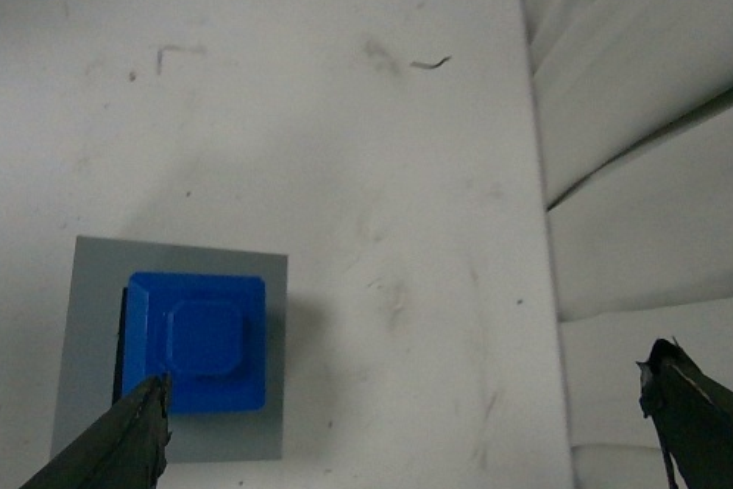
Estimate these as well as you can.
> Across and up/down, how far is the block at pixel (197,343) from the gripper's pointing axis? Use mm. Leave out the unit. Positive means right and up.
-50, -43
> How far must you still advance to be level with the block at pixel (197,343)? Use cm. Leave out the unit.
6.1
